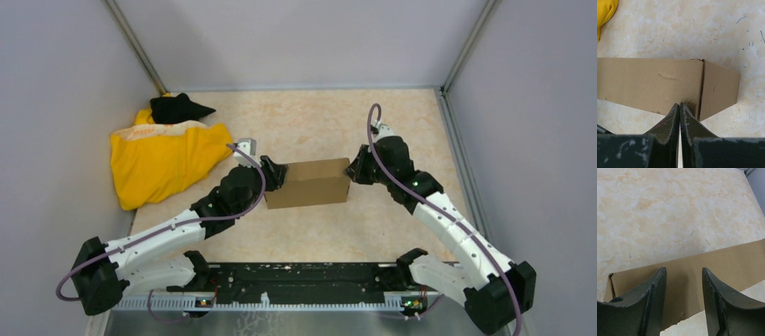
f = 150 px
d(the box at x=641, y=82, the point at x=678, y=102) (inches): 2.1
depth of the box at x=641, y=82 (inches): 6.9
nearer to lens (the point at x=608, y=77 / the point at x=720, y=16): point at x=608, y=77
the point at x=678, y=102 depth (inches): 5.9
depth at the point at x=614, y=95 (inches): 7.8
